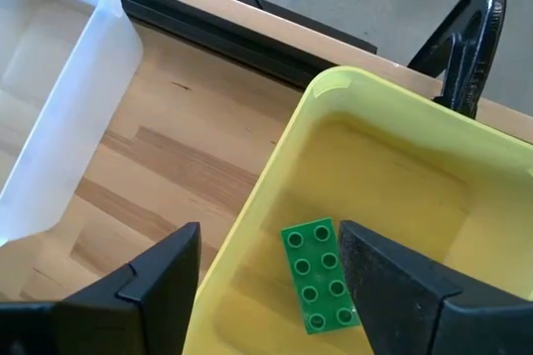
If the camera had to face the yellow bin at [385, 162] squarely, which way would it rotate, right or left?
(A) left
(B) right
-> (B)
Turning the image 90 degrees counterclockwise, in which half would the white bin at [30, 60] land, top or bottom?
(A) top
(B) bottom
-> (B)
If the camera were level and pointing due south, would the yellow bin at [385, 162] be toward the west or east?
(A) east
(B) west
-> (B)
